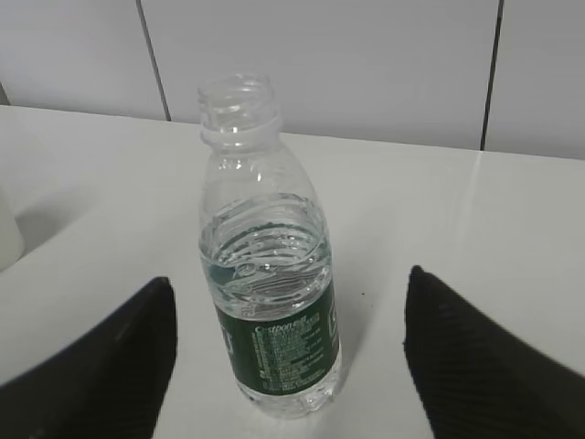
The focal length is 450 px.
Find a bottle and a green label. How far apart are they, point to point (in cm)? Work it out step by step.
Bottle: pixel (265, 251), depth ≈ 19.3 cm
Green label: pixel (279, 357), depth ≈ 21.0 cm
Difference across the image ≈ 5.2 cm
Depth difference = 21.0 - 19.3 = 1.7 cm
Distance = √(difference across the image² + depth difference²) = √(5.2² + 1.7²) = 5.5 cm
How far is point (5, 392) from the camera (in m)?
0.071
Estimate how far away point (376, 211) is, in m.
0.392
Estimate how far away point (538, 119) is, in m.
0.434
